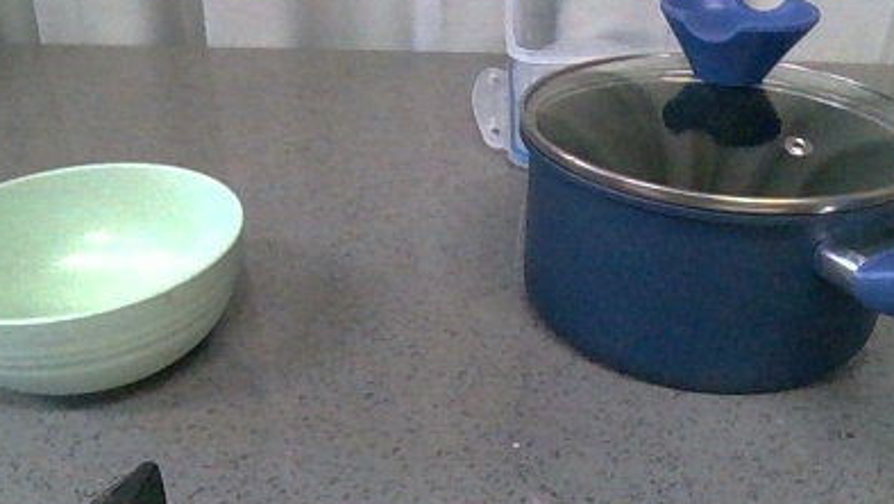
Would tapping the dark navy pot near (731, 241) from the left move it closer to the middle of the image?
(A) no
(B) yes
A
Compared with panning right, does panning the camera left carry more or less chance of the green bowl near (69, 278) blocking the middle of the view?
(A) less
(B) more
B
Where would you grab the dark navy pot near (731, 241), its left or right side, to pull it in toward the middle of the image?
(A) left
(B) right
A
